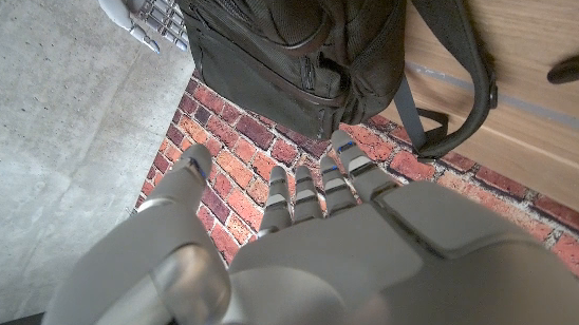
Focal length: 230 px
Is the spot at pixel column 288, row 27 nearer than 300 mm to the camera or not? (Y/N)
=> Y
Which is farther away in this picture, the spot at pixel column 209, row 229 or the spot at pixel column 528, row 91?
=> The spot at pixel column 209, row 229, by depth.
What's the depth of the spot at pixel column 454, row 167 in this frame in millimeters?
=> Its depth is about 553 mm.
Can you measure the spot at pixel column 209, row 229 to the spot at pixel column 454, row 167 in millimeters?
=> Around 722 mm.
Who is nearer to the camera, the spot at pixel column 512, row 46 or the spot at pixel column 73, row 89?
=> The spot at pixel column 512, row 46 sits closer.
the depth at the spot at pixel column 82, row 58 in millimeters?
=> 785 mm.
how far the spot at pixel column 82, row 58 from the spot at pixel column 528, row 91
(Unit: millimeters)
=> They're about 1156 mm apart.
